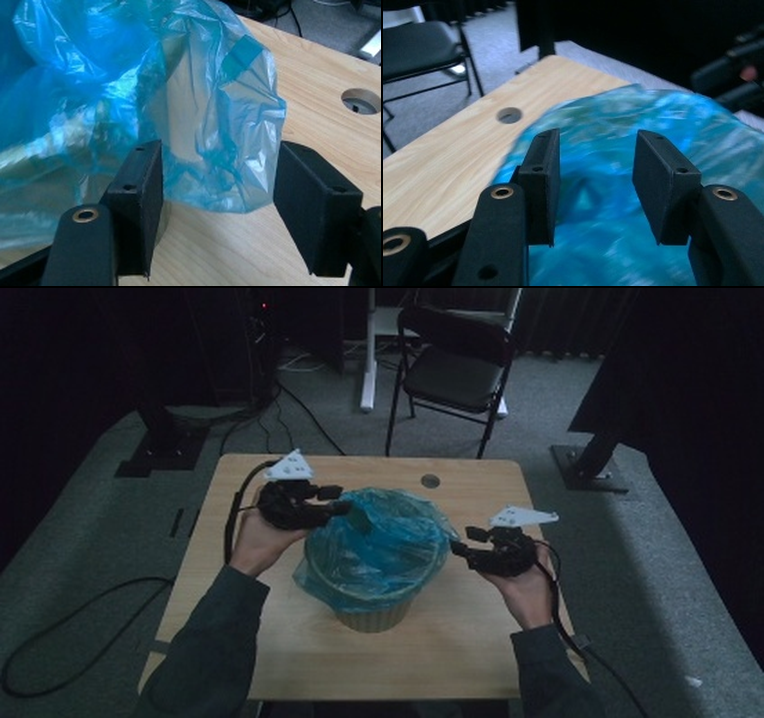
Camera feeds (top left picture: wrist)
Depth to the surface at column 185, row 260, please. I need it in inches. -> 10.3 in.
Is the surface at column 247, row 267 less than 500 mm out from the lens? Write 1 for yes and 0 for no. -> 1
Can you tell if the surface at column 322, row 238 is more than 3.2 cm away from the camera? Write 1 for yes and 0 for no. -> 1
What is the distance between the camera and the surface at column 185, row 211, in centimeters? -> 29.3 cm.
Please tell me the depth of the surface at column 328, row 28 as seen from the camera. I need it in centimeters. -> 158.8 cm.
